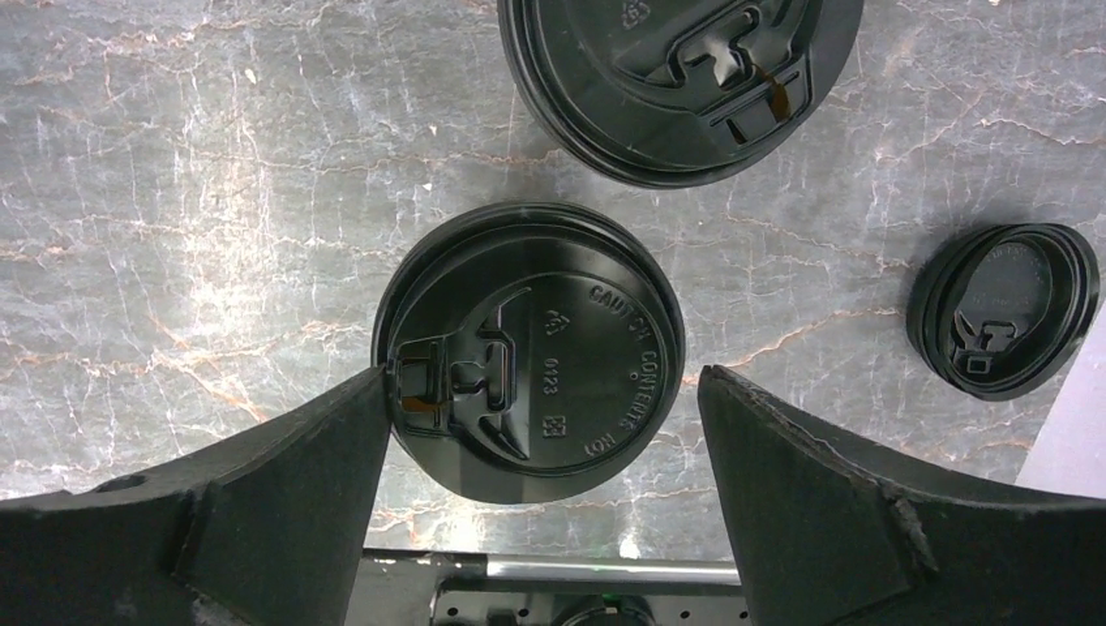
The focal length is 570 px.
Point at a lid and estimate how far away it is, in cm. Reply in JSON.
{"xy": [527, 338], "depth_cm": 14.3}
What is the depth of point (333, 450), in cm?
10.7
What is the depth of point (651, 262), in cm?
15.2
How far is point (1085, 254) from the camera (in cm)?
28.2
